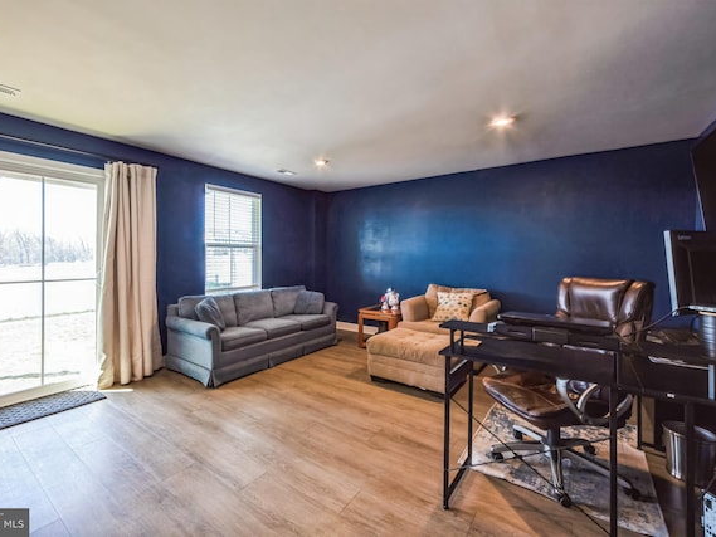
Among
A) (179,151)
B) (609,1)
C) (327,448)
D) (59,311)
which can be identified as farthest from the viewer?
(179,151)

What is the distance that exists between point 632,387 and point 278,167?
4.03m

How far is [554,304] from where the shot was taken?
400cm

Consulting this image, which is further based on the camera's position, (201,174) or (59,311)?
(201,174)

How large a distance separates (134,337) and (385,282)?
134 inches

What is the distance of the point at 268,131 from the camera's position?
3.00 meters

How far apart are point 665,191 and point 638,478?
9.32ft

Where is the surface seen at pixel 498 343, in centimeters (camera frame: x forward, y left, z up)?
(182, -76, -41)

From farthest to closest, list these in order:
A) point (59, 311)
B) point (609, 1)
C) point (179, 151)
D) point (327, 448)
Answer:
point (179, 151) > point (59, 311) > point (327, 448) > point (609, 1)

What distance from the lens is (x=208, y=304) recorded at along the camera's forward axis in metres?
3.61

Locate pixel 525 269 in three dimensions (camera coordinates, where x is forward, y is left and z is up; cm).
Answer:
(415, -206, -1)

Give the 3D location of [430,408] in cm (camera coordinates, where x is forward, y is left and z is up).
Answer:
(283, -61, -119)

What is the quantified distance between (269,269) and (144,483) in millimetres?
3490

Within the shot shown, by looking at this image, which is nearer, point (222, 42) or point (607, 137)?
point (222, 42)

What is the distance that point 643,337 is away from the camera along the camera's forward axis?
97.0 inches

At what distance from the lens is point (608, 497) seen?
182 cm

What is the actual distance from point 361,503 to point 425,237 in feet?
12.0

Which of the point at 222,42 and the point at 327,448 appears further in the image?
the point at 327,448

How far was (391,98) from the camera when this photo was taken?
238cm

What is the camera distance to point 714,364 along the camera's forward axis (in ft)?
4.03

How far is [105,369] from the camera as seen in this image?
10.2ft

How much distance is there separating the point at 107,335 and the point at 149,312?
1.38 ft

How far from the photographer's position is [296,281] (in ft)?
18.2
